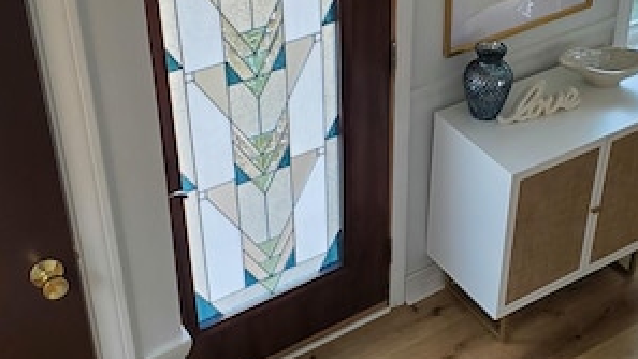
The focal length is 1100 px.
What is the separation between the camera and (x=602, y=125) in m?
3.16

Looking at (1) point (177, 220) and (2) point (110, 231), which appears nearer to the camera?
(2) point (110, 231)

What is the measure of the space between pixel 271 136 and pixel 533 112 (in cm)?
79

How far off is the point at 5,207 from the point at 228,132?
2.71 feet

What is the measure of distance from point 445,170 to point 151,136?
1254 millimetres

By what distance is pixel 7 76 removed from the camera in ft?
6.55

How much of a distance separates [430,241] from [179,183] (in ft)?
3.21

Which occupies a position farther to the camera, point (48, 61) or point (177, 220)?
point (177, 220)

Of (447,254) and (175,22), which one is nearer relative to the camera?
(175,22)

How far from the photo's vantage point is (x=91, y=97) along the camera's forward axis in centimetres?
210

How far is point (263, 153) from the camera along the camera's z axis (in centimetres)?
298

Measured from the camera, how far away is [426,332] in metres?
3.53

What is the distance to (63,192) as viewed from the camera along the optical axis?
222 cm

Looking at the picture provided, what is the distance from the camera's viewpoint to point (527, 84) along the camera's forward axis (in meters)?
3.30

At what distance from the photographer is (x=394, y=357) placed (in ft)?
11.3

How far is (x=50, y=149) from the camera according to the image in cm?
214

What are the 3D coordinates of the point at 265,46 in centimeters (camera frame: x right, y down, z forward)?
(-13, -34, 280)

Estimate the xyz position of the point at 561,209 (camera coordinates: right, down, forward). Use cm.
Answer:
(71, 9, 321)

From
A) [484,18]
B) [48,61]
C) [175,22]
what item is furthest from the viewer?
[484,18]

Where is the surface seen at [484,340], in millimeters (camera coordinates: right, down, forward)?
(527, 513, 3496)

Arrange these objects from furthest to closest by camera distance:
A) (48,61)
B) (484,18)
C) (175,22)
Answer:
(484,18) → (175,22) → (48,61)

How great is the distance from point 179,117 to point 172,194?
0.21 meters

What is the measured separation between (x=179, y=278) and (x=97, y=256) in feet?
2.23
